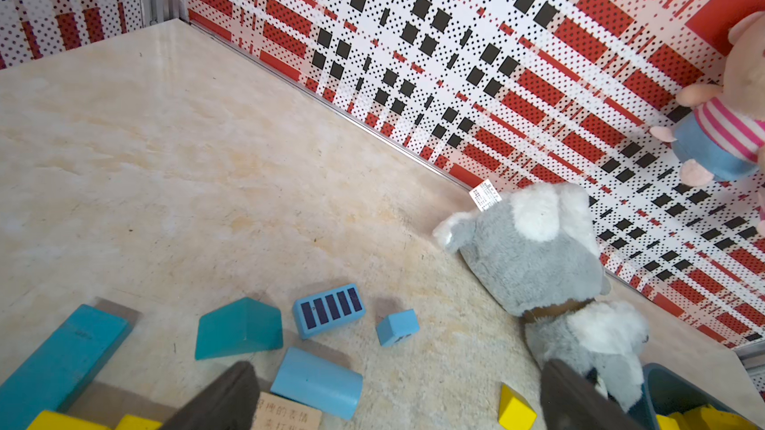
Q: Would the yellow brick at (135, 428) need a longer hook than the yellow block at (518, 415) to pull it in to the camera?
A: no
Q: After rotating the photo 90 degrees clockwise, is the teal block at (242, 328) lower or higher than the yellow block at (518, 415)?
A: higher
Q: Suppose the picture is mirrored left-to-right. Is the yellow block at (518, 415) then to the left or right of the yellow brick at (135, 428)?
A: left
Q: If a scanner read this picture from top to bottom, which of the teal block at (242, 328) or the yellow block at (518, 415) would get scanned first?
A: the teal block
